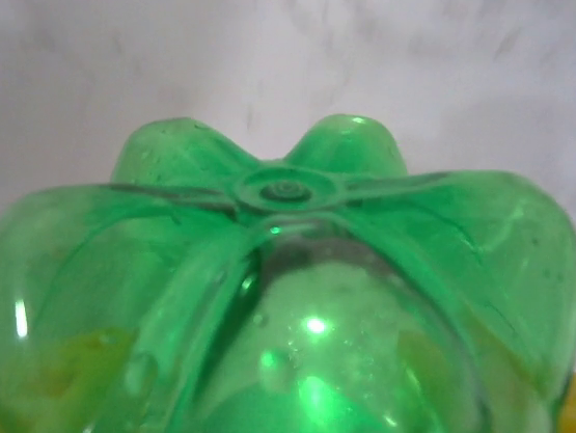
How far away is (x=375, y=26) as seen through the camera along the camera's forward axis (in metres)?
0.249

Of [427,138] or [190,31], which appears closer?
[190,31]

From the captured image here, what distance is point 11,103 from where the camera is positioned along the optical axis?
22.8 centimetres

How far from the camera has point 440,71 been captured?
0.255 metres

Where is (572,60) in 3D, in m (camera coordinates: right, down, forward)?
(0.182, -0.100, 0.265)

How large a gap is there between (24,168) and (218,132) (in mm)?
116

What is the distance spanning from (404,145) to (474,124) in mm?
48

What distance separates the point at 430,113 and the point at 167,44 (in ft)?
0.542

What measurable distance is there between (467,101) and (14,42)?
0.900 feet

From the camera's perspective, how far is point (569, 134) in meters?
0.268

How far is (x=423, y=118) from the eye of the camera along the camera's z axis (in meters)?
0.256

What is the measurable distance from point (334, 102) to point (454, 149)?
82mm

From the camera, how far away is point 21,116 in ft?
0.752

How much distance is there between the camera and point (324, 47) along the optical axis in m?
0.246

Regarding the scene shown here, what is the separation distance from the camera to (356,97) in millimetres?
250

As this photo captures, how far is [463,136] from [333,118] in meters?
0.084

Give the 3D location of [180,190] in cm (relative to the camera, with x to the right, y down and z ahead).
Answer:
(-3.9, -0.9, 14.7)

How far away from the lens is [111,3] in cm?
23.1

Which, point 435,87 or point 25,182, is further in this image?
point 435,87

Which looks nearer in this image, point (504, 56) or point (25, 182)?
point (25, 182)

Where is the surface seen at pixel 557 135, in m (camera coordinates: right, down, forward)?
(0.174, -0.052, 0.267)
